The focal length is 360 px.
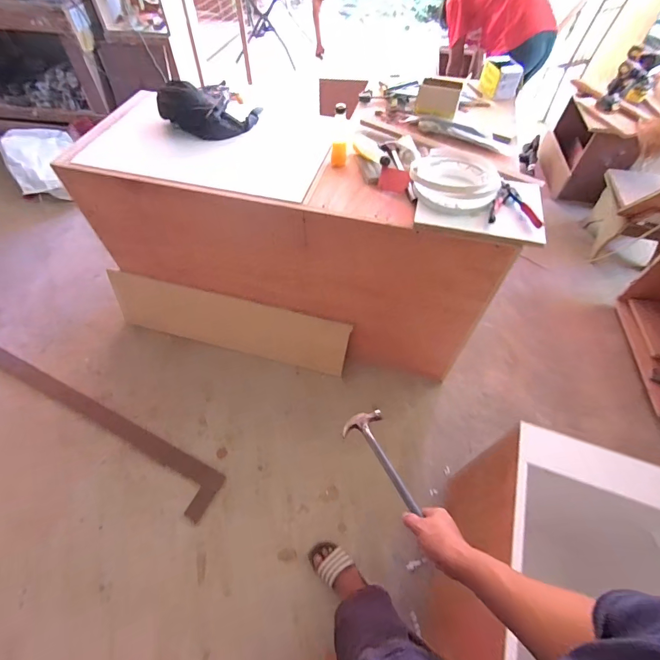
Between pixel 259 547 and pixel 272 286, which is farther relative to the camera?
pixel 272 286

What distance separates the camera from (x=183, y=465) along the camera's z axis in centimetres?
130.9

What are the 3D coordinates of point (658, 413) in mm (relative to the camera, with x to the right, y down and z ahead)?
(1257, 321, 1379)

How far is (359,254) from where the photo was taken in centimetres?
116.2

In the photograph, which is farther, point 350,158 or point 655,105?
point 655,105

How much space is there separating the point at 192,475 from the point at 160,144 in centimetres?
114.9

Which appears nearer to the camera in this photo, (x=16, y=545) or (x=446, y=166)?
(x=446, y=166)

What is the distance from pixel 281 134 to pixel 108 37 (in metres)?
1.373

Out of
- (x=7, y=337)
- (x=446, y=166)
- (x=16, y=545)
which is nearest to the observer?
(x=446, y=166)

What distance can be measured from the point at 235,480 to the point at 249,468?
6.1cm

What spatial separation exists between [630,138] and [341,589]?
2.173m

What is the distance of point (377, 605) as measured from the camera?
71.7 cm

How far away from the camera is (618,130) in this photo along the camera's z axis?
163.9 cm

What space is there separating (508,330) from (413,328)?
1.989 ft

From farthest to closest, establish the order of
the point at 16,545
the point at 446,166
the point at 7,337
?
the point at 7,337 > the point at 16,545 > the point at 446,166

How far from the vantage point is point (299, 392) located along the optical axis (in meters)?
1.523

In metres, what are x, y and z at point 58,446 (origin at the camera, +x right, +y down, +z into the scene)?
(-1.035, 0.442, 1.347)

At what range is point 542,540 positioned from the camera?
31.76 inches

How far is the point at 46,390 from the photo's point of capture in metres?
1.434

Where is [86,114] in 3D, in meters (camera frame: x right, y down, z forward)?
(-1.430, -1.260, 2.079)

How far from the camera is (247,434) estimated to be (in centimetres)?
140.9

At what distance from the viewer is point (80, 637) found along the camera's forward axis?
3.320 feet

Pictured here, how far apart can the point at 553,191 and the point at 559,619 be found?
2.315m
